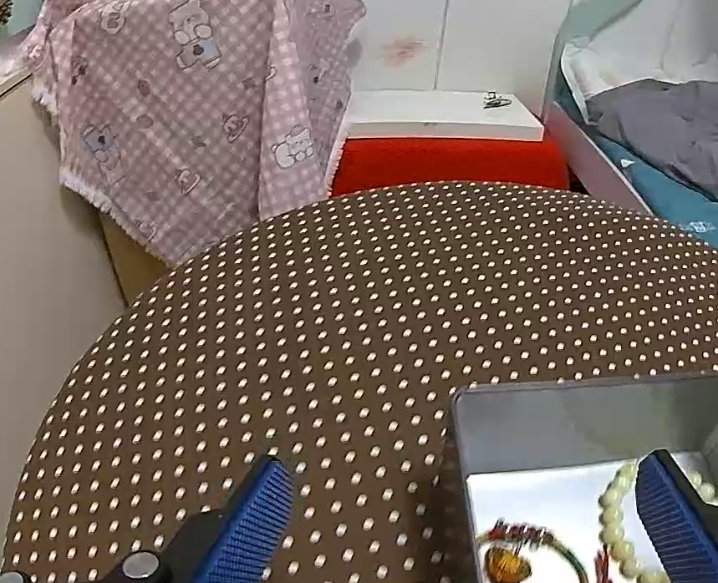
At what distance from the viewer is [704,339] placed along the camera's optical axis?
0.280 metres

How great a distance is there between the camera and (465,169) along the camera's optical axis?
1.362m

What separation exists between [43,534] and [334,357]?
0.604 feet

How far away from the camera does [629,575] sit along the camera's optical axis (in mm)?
170

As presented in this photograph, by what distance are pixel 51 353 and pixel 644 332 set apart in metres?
0.950

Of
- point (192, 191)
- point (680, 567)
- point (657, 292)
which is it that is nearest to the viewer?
point (680, 567)

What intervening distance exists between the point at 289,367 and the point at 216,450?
6.2 centimetres

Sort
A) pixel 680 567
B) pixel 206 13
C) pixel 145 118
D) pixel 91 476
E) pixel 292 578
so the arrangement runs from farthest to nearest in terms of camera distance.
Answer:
pixel 145 118 > pixel 206 13 > pixel 91 476 > pixel 292 578 > pixel 680 567

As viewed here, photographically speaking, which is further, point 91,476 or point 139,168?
point 139,168

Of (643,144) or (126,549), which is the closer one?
(126,549)

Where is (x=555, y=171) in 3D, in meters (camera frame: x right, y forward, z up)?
(0.549, 1.373, 0.351)

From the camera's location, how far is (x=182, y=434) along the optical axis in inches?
9.59

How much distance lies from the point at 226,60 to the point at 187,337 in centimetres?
67.5

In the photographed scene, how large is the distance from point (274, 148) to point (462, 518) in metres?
0.793

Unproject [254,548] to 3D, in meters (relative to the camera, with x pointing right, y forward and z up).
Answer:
(-0.023, 0.095, -0.051)

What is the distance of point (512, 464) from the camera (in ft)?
0.699

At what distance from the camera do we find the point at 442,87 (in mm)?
1562

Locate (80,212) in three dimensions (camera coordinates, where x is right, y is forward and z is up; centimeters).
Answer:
(-58.9, 96.1, 16.8)

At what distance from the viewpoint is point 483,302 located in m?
0.311

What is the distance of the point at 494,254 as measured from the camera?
34.9cm

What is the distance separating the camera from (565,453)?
20.9cm

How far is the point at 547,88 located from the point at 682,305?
57.99 inches
